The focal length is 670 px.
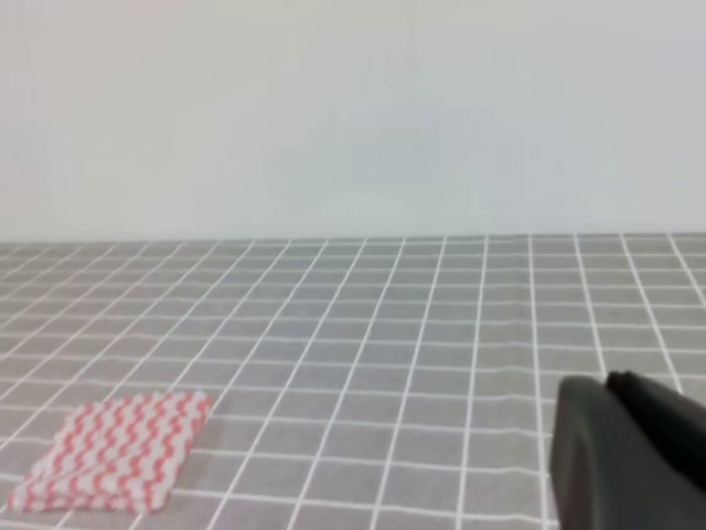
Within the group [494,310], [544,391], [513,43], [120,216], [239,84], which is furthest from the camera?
[120,216]

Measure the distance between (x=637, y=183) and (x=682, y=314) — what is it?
0.200 meters

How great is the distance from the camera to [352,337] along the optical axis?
0.572 m

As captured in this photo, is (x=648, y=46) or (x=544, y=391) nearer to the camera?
(x=544, y=391)

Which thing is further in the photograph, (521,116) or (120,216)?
(120,216)

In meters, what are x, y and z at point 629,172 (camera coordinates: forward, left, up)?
(0.703, -0.300, 0.116)

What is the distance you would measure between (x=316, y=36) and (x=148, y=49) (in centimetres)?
19.1

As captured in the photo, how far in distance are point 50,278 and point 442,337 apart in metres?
0.465

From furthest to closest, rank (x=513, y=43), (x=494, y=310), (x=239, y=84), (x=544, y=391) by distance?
(x=239, y=84)
(x=513, y=43)
(x=494, y=310)
(x=544, y=391)

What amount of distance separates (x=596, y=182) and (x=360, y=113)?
10.30 inches

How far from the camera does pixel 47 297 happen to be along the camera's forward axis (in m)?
0.714

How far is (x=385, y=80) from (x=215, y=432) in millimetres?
423

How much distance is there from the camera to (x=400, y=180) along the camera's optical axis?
75.5cm

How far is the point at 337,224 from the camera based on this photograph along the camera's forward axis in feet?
2.600

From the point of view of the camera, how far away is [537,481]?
392 millimetres

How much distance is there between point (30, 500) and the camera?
417 mm

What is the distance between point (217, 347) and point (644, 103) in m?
0.479

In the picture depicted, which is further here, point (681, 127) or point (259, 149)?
point (259, 149)

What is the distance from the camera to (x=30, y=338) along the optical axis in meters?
0.630

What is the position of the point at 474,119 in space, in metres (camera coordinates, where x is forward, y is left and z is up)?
(0.711, -0.142, 0.173)

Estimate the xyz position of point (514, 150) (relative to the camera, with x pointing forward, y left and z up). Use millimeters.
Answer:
(717, -185, 142)

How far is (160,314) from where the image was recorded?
650 millimetres

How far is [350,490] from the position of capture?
40.0cm
